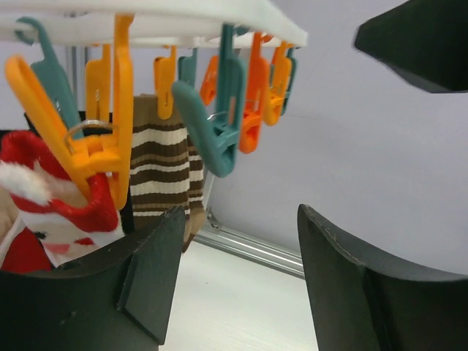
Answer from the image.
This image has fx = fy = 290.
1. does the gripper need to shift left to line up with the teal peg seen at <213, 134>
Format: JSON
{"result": true}
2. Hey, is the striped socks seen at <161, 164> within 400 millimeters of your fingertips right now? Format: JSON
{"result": true}
